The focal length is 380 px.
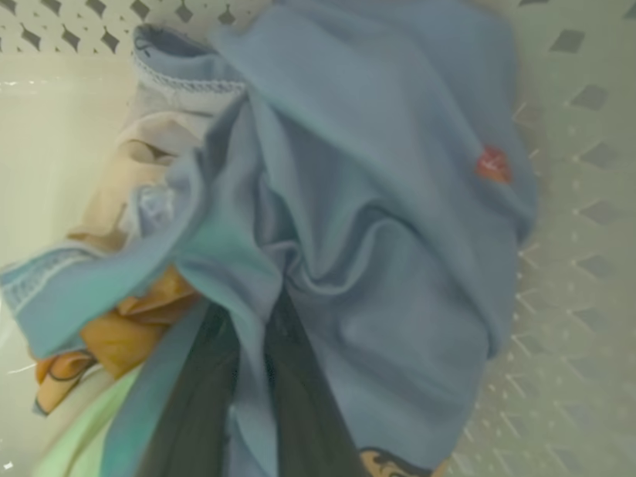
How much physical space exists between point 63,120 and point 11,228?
0.048m

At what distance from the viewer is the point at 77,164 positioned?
0.436ft

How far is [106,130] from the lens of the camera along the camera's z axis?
0.132 metres

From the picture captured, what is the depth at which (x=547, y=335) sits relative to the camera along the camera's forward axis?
20.0 cm

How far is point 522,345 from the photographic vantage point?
0.203 meters

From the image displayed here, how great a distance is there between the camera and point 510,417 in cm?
21.2

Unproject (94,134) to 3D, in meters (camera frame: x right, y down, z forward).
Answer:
(-0.084, -0.039, 0.131)

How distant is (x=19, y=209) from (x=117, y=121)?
2.05 inches

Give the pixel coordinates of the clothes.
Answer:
(377, 214)

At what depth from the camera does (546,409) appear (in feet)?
0.683

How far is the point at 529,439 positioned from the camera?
215mm

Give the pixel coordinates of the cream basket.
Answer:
(624,181)

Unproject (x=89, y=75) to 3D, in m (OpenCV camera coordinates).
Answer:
(-0.080, -0.058, 0.121)

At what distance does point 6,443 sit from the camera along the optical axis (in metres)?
0.146
